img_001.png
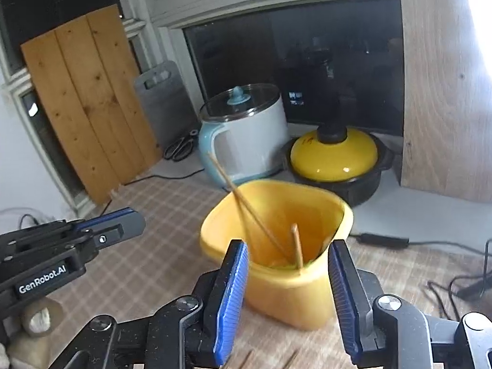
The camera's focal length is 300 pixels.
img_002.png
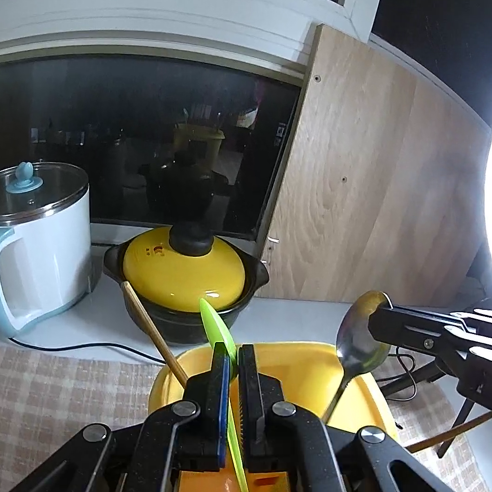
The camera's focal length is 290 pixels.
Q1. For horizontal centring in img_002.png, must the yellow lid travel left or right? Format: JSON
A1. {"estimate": "right"}

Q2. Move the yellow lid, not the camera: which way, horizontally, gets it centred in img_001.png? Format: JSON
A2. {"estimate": "left"}

